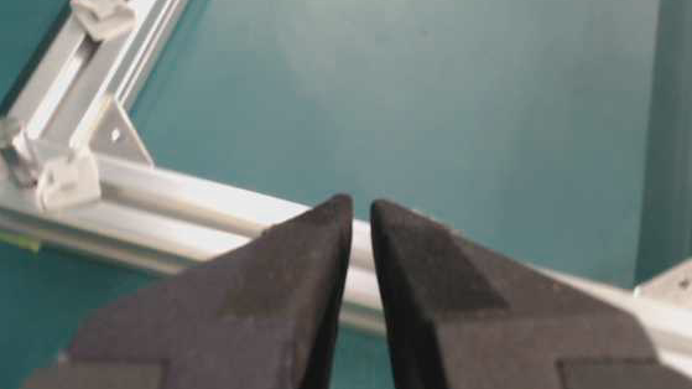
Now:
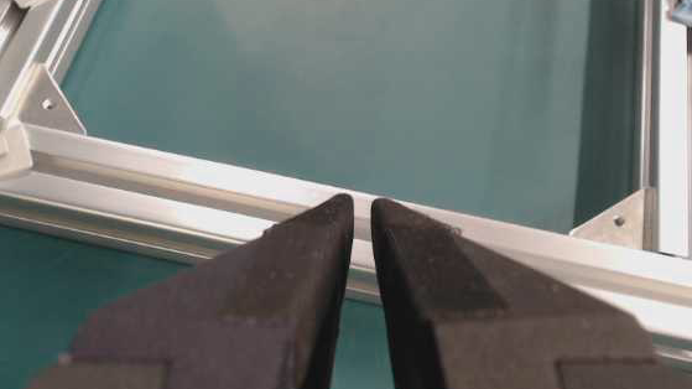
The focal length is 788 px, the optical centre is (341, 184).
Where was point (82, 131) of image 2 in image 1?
[149, 163]
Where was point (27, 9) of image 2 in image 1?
[101, 42]
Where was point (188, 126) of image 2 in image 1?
[249, 163]
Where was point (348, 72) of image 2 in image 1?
[409, 116]
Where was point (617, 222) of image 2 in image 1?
[681, 284]
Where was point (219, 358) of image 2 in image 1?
on the gripper
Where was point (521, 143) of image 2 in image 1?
[582, 196]
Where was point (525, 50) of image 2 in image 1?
[588, 102]
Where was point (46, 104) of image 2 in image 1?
[115, 135]
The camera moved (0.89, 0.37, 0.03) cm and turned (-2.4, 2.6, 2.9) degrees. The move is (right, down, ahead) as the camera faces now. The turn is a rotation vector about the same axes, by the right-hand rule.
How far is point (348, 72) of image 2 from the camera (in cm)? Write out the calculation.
In image 1: (409, 116)
Lens distortion: small
Corrected for the turn = (409, 116) rotated by (2.4, -2.6, -2.9) degrees = (369, 80)
Shift in x = 369 - 348 = 21 px
Pixels from centre = 369 - 341 = 28 px
Depth = (focal length · move right - pixels from centre · move ahead) / shift = (788 · 0.89 - 28 · 0.03) / 21 = (701.32 - 0.84) / 21 = 700.48 / 21 = 33.4 cm
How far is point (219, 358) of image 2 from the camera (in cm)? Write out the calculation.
In image 1: it moves with the camera, so can't triangulate
Depth ≈ 7.4 cm
